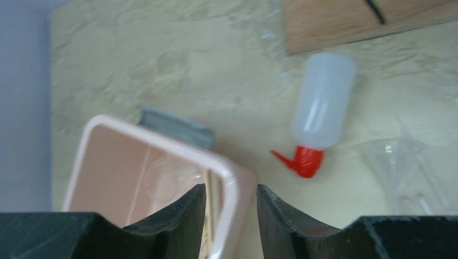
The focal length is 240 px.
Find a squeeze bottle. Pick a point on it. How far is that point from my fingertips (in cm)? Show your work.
Where the fingertips would meet: at (229, 190), depth: about 14.6 cm
Squeeze bottle: at (324, 97), depth: about 27.1 cm
Forward = object depth - fingertip depth = 27.1 - 14.6 = 12.5 cm
Right of the fingertips: about 10.8 cm
Down from the fingertips: about -7.7 cm
Distance = sqrt(forward^2 + right^2 + down^2) = sqrt(12.5^2 + 10.8^2 + (-7.7)^2) = 18.2 cm
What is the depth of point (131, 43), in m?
0.467
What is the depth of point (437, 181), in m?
0.264
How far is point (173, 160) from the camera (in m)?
0.405
